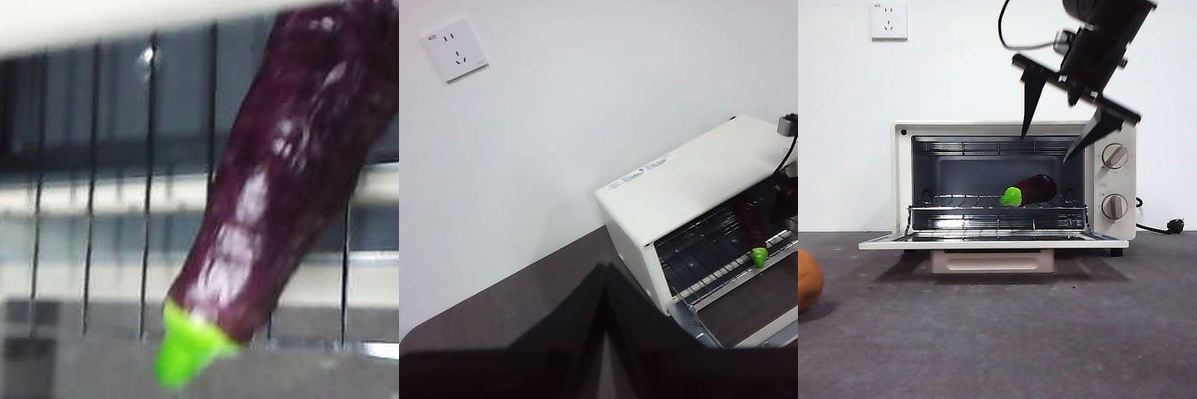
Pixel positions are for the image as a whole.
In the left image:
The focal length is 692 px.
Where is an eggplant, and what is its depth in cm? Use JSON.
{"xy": [310, 150], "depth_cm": 16.9}
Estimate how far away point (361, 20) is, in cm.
15.8
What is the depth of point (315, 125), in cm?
16.7
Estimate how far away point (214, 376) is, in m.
0.300
